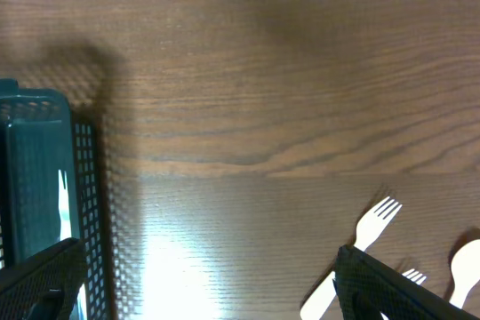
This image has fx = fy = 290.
- hey, in this photo is the spoon at (470, 259) on the left or right side of the black basket at (12, 143)?
A. left
B. right
- B. right
- To land on the black basket at (12, 143), should the spoon at (470, 259) move up or down on screen?
A. up
B. down
- A. up
